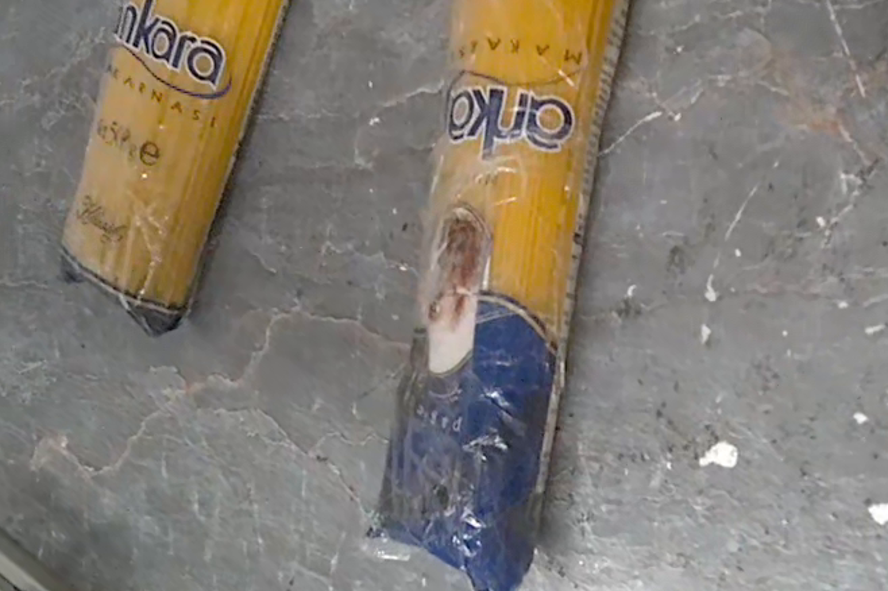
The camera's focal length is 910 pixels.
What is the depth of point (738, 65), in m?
0.298
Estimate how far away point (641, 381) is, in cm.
31.6
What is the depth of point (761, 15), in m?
0.294
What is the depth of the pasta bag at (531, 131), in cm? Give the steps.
True span ≈ 5.4 cm
Opposite edges: (444, 121), (598, 140)
Apparent span = √((598 - 444)² + (140 - 121)²) = 155 px
Distance = focal length × true span / apparent span = 910 × 5.4 / 155 = 31.7 cm
